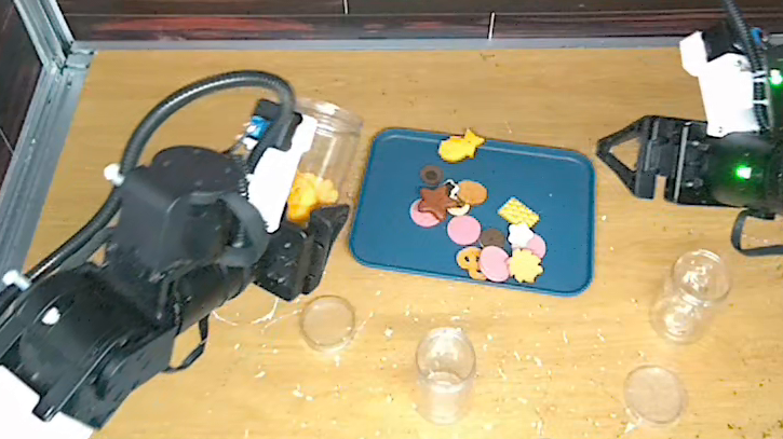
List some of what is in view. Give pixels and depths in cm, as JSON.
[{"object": "clear jar with mixed cookies", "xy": [446, 370], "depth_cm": 90.5}, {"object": "clear jar with pink cookie", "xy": [699, 274], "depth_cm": 86.0}]
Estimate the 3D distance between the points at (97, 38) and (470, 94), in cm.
60.4
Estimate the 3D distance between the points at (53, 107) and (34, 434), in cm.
84.2
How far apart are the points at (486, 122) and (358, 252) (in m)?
0.27
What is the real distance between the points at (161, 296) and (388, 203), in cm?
57.6
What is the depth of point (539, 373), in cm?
89.8
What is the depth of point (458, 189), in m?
1.03
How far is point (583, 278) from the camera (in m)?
0.96
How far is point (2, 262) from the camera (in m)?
1.02
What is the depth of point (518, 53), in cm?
124.2
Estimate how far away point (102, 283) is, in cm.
50.6
